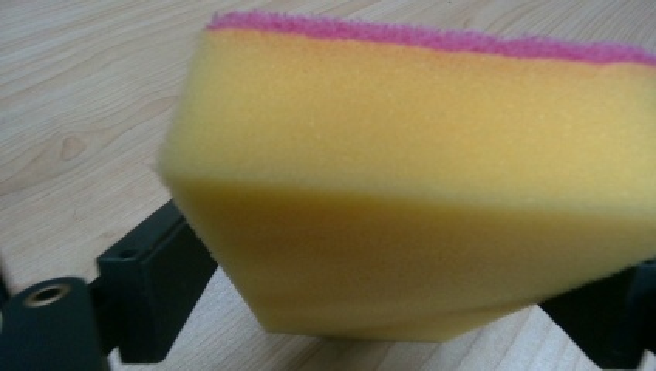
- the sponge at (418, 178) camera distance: 0.036 meters
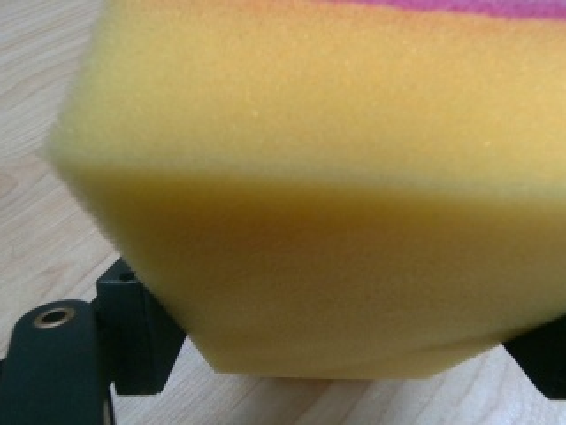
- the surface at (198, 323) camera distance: 0.069 meters
